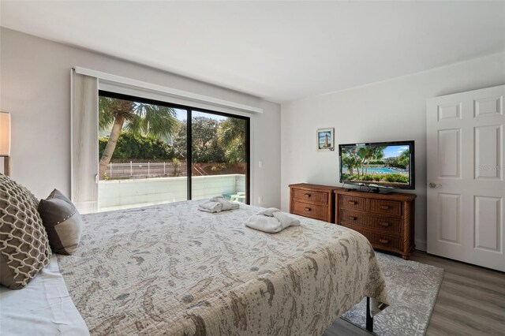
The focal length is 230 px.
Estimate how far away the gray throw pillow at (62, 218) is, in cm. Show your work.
Endpoints: (52, 190), (74, 252)
Physical size ≈ 35.2 cm
Size in the image = √((74 − 52)² + (252 − 190)²) = 66 px
Depth = focal length × physical size / size in the image = 230 × 35.2 / 66 = 122.7 cm
